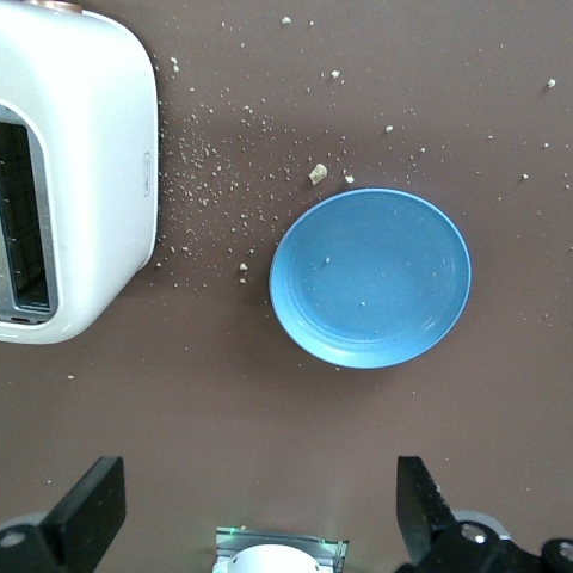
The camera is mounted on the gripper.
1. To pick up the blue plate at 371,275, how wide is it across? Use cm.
Somewhere near 19.6 centimetres.
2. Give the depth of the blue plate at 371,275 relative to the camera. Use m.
0.474 metres, roughly.
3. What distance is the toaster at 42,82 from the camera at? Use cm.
About 25.7 centimetres.
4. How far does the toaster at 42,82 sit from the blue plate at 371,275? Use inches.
Looks like 12.8 inches.
